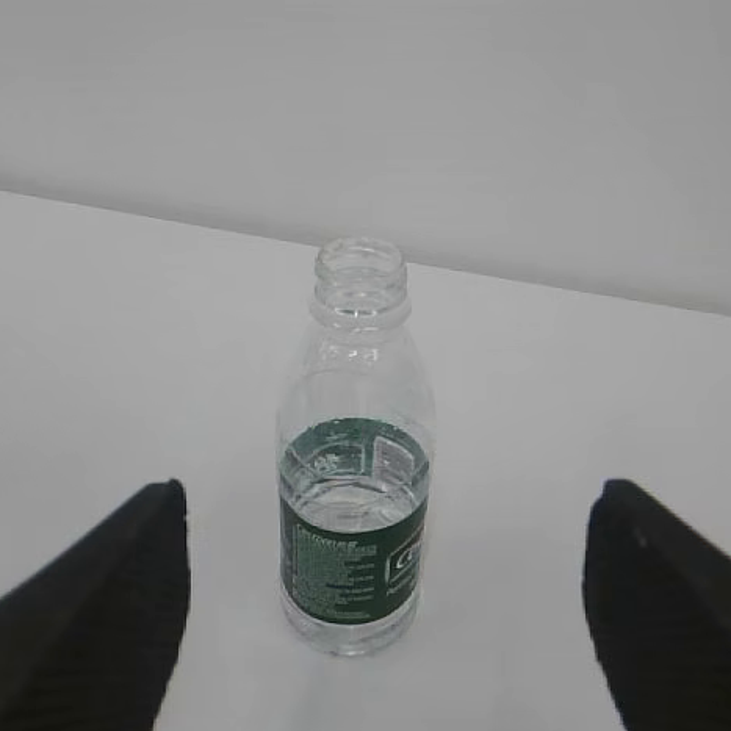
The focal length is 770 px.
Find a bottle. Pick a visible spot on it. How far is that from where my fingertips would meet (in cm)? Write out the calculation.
Where the fingertips would meet: at (382, 508), depth ≈ 12.1 cm
Bottle: at (357, 414), depth ≈ 25.9 cm
Ahead = object depth - fingertip depth = 25.9 - 12.1 = 13.8 cm
Right of the fingertips ≈ -1.0 cm
Down from the fingertips ≈ -0.3 cm
Total distance = sqrt(ahead^2 + right^2 + down^2) = sqrt(13.8^2 + (-1.0)^2 + (-0.3)^2) = 13.8 cm
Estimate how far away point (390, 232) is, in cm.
59.9
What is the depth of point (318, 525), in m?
0.275
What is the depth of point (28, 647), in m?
0.074
